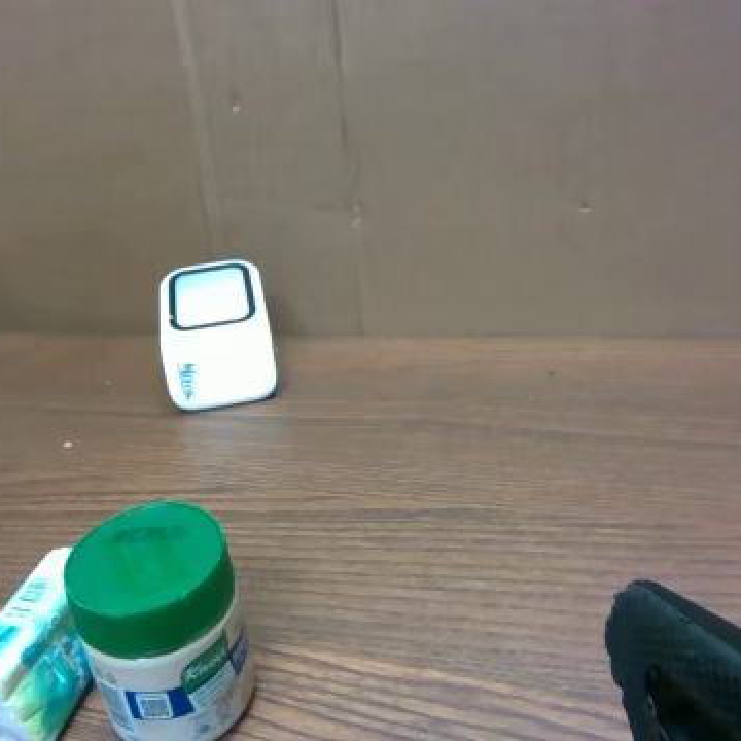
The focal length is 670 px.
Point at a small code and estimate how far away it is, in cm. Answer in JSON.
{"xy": [114, 698], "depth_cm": 26.2}
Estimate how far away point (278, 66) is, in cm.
57.3
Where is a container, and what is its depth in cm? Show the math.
Location: (149, 569)
Opposite edges: (84, 645), (240, 607)
Size in the image = √((240 − 84)² + (645 − 607)²) = 161 px
True size ≈ 6.1 cm
Distance = focal length × true size ÷ size in the image = 670 × 6.1 ÷ 161 = 25.4 cm
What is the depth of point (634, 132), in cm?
50.9
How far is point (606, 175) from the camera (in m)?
0.528
